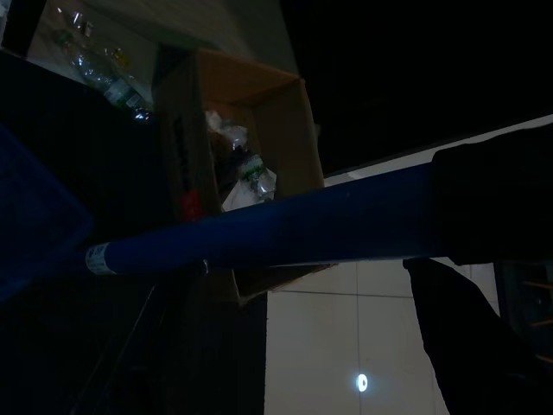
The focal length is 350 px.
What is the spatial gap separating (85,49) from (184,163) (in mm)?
230

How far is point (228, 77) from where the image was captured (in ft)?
2.05

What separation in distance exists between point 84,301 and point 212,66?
410mm

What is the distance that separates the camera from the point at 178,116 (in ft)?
1.84

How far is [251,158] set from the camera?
0.66 meters

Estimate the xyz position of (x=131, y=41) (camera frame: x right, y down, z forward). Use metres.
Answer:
(-0.250, -0.277, 0.607)

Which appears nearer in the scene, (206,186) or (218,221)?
(218,221)

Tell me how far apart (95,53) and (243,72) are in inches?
9.34

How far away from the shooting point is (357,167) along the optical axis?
881mm

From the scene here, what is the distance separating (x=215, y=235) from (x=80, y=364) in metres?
0.48

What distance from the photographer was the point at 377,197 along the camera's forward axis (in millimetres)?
77

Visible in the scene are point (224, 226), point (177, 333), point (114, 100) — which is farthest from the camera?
point (114, 100)

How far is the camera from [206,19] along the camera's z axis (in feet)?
2.43

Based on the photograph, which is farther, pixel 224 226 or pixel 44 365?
pixel 44 365

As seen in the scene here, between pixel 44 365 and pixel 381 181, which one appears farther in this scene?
pixel 44 365

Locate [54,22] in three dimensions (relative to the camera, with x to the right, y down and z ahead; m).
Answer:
(-0.326, -0.262, 0.516)

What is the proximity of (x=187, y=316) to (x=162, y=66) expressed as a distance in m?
0.66

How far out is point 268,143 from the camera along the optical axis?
775 millimetres

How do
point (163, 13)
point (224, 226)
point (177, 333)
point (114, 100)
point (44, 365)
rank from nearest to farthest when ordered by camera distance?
1. point (177, 333)
2. point (224, 226)
3. point (44, 365)
4. point (114, 100)
5. point (163, 13)

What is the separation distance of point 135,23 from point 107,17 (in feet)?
0.16

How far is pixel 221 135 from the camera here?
2.239 ft

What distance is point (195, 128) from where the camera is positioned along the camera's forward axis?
522mm

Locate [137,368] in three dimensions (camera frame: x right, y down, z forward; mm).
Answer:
(-27, 33, 68)
